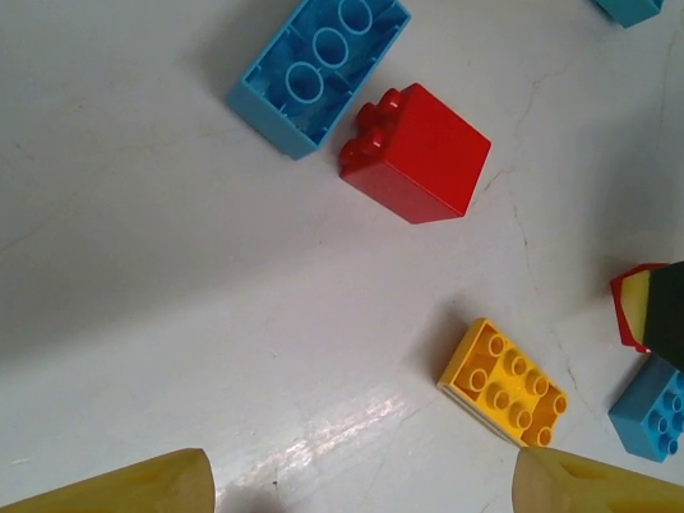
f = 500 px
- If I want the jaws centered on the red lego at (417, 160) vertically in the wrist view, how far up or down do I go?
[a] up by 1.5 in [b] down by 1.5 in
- [a] up by 1.5 in
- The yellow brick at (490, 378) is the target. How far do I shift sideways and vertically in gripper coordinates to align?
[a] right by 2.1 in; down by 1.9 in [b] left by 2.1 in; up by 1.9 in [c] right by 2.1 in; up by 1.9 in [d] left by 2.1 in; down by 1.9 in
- [a] right by 2.1 in; down by 1.9 in
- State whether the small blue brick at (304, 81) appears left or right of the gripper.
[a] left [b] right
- [a] left
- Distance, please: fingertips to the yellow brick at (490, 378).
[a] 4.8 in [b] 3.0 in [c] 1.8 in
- [a] 4.8 in
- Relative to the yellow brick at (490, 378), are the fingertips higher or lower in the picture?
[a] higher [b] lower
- [b] lower
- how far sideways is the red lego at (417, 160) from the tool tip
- right by 0.8 in
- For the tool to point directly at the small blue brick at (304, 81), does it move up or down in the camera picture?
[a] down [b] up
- [b] up
